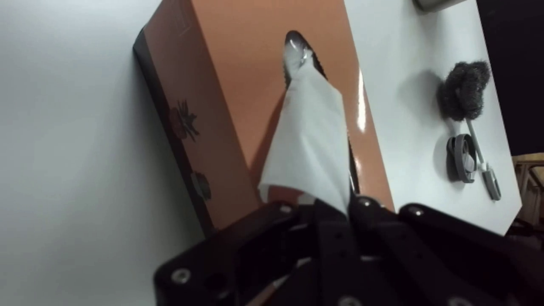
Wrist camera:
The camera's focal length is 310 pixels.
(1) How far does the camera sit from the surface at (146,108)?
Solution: 261 millimeters
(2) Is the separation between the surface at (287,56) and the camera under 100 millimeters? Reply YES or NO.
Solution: NO
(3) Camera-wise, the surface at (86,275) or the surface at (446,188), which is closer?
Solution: The surface at (86,275)
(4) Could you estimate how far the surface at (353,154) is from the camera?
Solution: 221 millimeters
